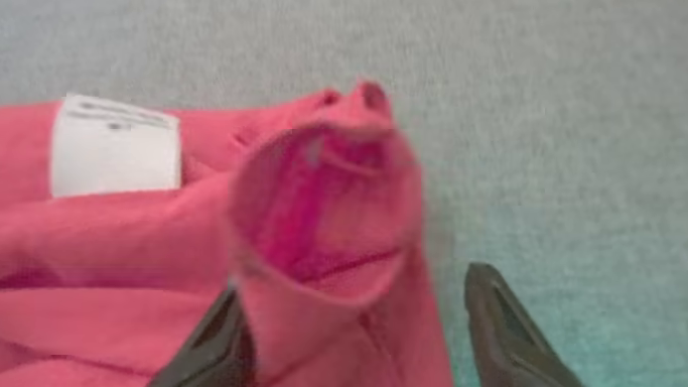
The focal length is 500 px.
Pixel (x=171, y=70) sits 17.0 cm from the camera.
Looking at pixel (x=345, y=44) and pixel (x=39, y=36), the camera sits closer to pixel (x=345, y=44).
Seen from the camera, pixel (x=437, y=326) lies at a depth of 10.0 cm.
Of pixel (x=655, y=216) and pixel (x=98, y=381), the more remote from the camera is pixel (x=655, y=216).
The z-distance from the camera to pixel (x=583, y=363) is 9.8 cm.
